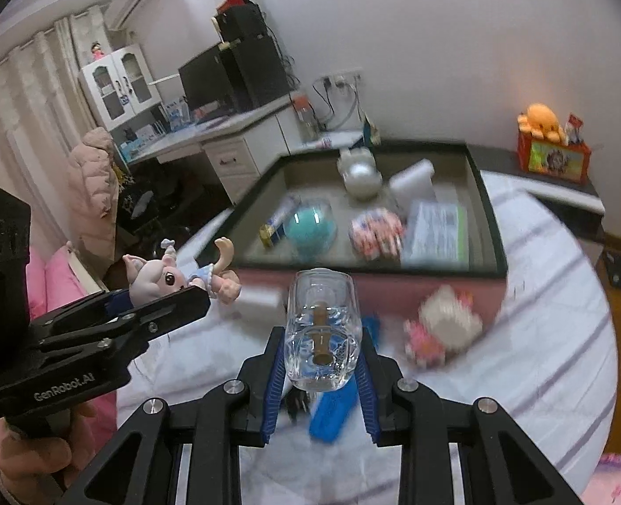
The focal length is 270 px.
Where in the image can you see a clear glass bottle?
[323,332]

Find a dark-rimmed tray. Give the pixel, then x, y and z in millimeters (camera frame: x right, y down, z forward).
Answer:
(482,196), at (165, -57, 222)

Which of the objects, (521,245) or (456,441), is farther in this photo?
(521,245)

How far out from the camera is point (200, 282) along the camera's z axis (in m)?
0.15

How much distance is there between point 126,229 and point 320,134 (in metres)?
1.54

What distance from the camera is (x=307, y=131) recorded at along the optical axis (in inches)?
53.45

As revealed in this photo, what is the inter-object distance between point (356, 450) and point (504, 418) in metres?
0.12

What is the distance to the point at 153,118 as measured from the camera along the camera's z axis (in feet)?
6.55

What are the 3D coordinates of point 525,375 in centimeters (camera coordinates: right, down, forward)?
(15.4, 8.6, 13.4)

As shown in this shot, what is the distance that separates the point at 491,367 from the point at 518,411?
4.1 cm

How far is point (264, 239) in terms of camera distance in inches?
12.42

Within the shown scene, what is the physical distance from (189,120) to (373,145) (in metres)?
2.04

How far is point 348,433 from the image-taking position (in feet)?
0.50

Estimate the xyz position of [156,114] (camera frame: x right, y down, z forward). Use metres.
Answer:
(-1.414, -1.286, 1.974)

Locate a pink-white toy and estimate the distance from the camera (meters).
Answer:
(443,327), 0.158 meters

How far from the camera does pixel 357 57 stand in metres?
1.05

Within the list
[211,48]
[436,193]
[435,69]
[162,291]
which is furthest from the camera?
[211,48]

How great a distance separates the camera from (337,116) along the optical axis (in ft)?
4.37

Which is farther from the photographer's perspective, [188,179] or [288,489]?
[188,179]

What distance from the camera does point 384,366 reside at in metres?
0.09
